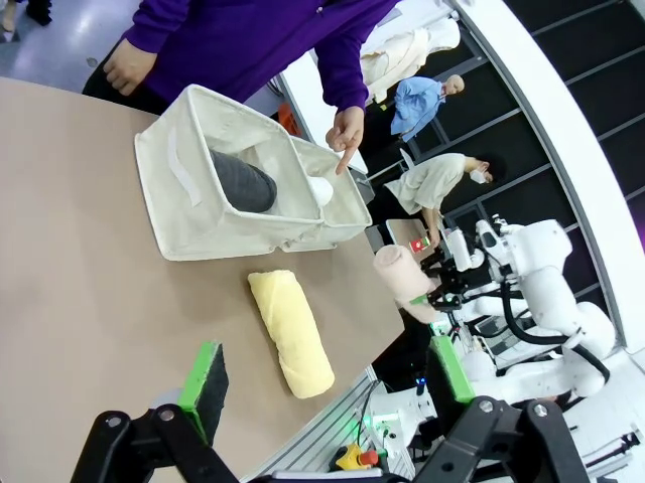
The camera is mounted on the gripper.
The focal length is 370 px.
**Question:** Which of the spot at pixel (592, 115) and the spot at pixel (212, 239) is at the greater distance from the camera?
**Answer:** the spot at pixel (592, 115)

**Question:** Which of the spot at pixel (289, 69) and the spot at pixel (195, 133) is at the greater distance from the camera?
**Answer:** the spot at pixel (289, 69)

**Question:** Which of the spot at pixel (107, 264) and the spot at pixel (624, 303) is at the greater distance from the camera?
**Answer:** the spot at pixel (624, 303)

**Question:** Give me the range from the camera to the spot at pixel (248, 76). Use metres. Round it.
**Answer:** 0.67 metres

